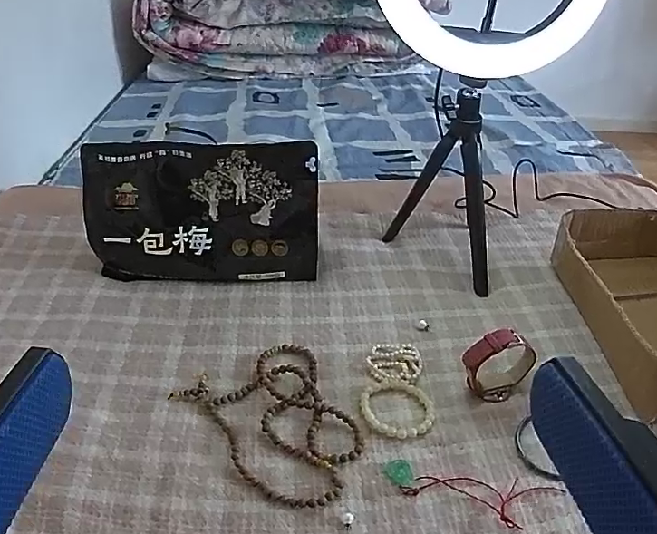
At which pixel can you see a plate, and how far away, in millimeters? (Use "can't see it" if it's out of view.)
can't see it
Compare pixel (636,354) with pixel (296,106): which one is closer to the camera?
Pixel (636,354)
Point to a small pale bead, then give the depth in millimeters. (Use "can't see it" if it's out of view.)
(346,521), 343 mm
